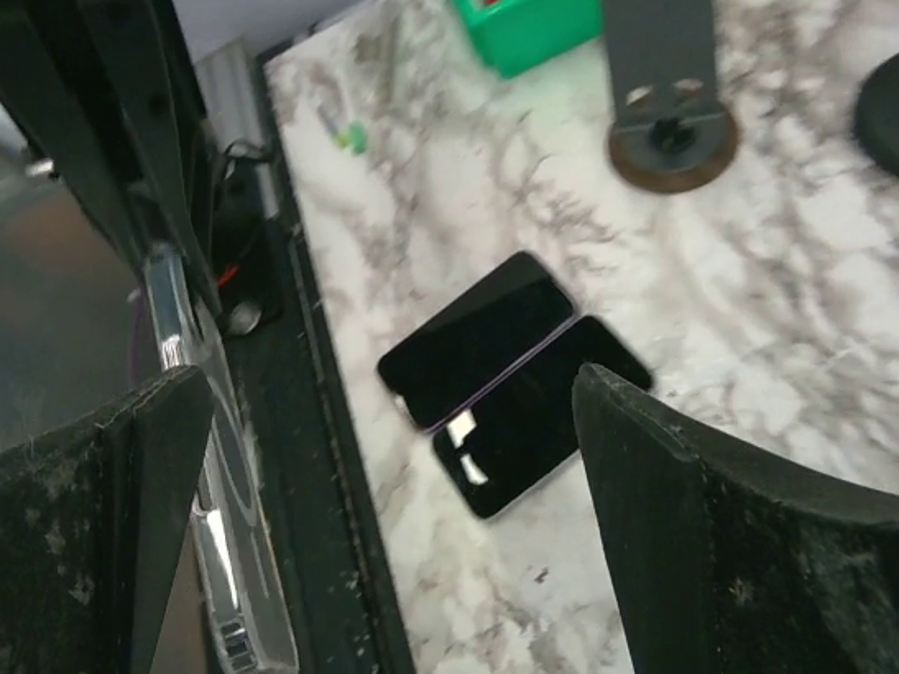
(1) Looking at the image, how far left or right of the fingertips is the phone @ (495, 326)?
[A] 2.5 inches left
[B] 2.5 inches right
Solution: [B]
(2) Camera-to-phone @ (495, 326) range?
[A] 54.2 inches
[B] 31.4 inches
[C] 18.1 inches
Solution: [C]
